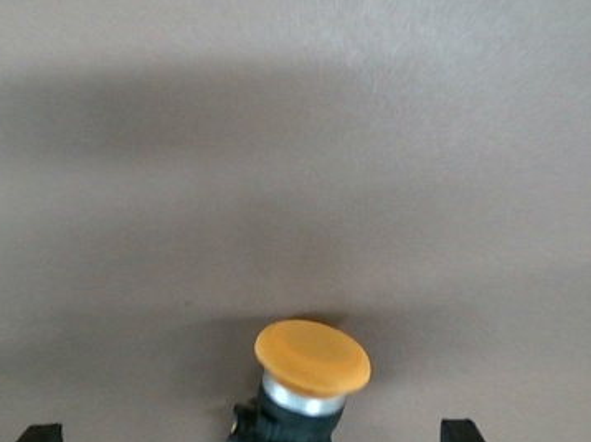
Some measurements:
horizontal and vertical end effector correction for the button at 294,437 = right 0.011m and down 0.022m
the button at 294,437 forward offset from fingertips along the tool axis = 0.039m
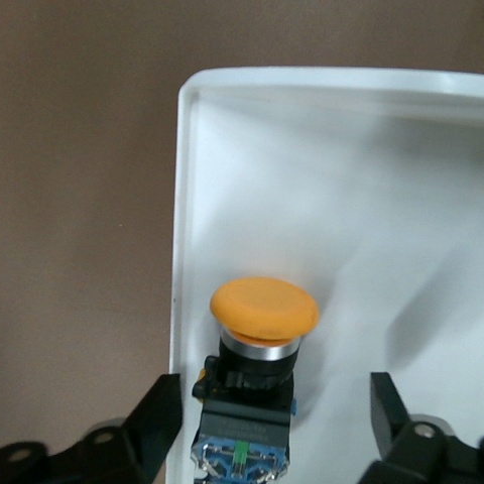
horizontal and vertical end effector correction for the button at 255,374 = left 0.005m and up 0.017m
